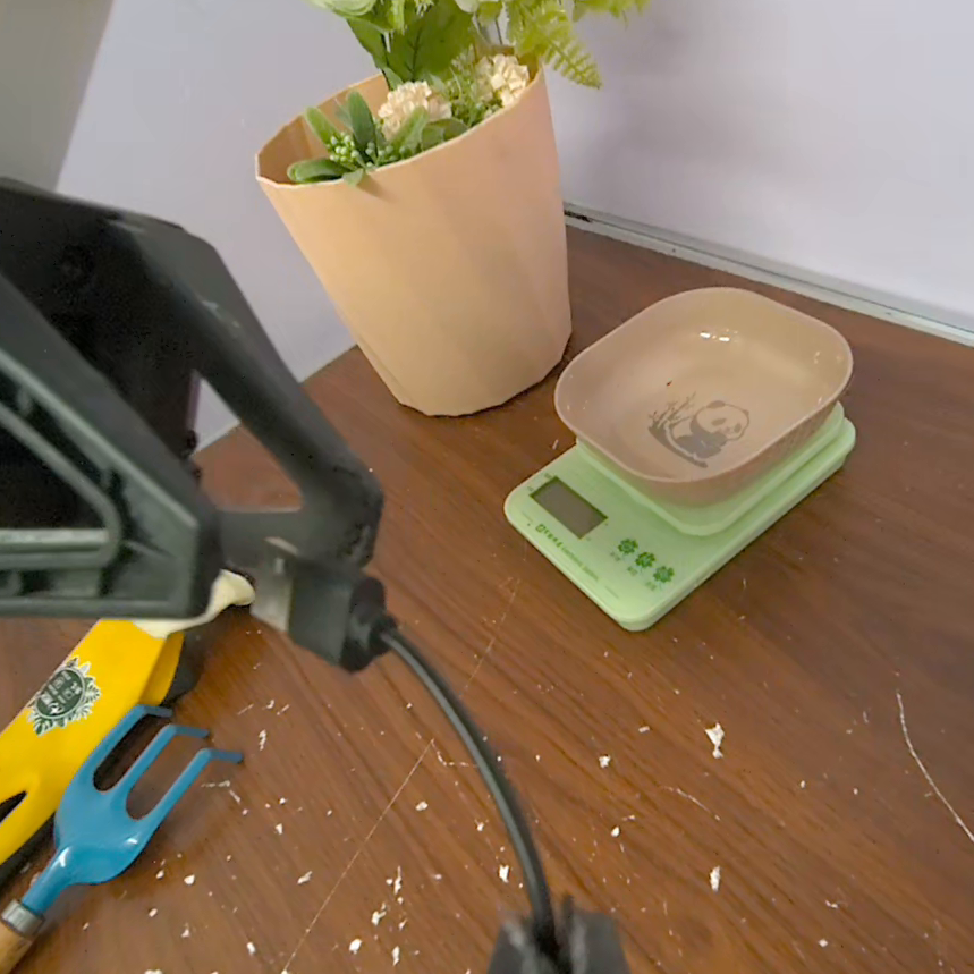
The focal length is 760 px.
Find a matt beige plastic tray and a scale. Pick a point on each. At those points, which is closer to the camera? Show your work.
Matt beige plastic tray: pixel (711, 382), depth ≈ 47.8 cm
Scale: pixel (635, 548), depth ≈ 42.6 cm
Depths: 42.6 < 47.8
Answer: scale
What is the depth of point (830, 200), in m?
0.550
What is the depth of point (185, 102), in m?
0.611
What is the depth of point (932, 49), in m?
0.441
